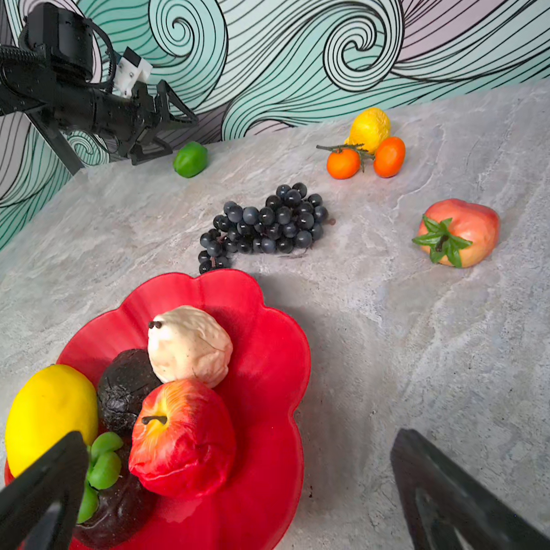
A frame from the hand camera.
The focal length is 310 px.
> The red apple @ (182,457) width? Tell me briefly.
0.071 m, roughly.
